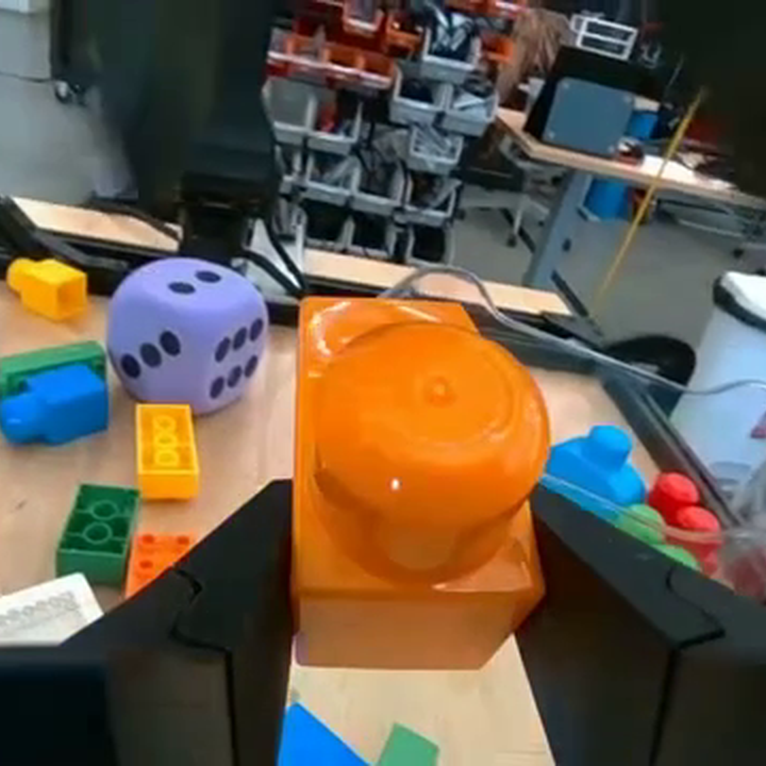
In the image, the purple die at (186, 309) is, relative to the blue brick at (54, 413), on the right.
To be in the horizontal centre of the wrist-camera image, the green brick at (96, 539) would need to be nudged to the right.
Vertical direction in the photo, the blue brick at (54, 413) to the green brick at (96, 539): down.
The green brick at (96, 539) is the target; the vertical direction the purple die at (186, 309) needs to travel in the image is down.
